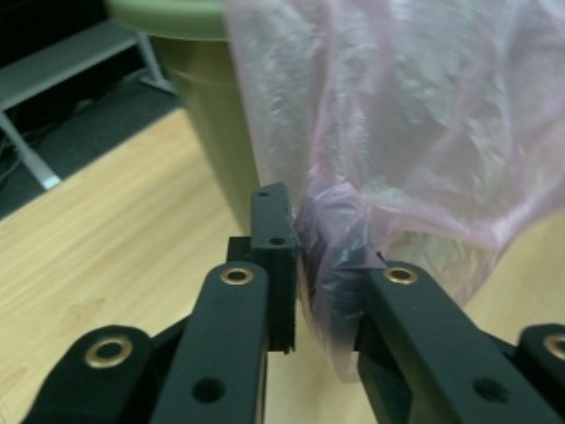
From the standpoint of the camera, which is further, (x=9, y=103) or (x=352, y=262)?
(x=9, y=103)

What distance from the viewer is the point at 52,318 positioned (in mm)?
282

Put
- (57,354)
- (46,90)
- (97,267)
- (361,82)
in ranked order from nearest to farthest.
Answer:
1. (361,82)
2. (57,354)
3. (97,267)
4. (46,90)

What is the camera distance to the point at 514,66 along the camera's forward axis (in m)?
0.110

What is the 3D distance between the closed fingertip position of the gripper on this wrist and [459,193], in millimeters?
50

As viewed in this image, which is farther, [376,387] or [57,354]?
[57,354]

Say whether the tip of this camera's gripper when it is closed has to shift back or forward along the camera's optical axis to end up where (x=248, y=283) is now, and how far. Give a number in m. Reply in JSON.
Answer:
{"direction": "back", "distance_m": 0.042}

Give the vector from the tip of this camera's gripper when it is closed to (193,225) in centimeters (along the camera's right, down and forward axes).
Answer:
(-8.2, 0.4, 21.8)

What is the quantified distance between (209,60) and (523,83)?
0.319 ft

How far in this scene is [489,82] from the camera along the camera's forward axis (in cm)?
10.9

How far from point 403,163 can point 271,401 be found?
0.560 feet

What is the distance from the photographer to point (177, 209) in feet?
1.148

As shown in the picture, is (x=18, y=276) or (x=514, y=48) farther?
(x=18, y=276)

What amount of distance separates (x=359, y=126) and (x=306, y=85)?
0.021m

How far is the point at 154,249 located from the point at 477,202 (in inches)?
10.35

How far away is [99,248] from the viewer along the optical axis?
1.076ft

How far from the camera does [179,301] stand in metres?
0.277

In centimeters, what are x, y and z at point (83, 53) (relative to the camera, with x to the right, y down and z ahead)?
(-91.3, -72.6, 170.7)

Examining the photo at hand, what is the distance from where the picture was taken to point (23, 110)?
1.772m

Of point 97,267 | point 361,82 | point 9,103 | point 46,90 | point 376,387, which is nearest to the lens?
point 376,387

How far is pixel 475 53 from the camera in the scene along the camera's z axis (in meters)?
0.107

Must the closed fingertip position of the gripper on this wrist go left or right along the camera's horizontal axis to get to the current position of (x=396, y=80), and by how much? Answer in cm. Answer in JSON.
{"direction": "right", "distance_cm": 2.6}

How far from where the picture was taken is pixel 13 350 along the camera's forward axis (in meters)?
0.266

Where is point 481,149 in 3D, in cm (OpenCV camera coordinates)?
(5.7, -1.8, 11.3)

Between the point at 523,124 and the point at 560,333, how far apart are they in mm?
72

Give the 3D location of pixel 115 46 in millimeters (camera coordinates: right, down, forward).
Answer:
(-799, -790, 1788)

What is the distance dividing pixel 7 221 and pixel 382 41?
0.411 meters
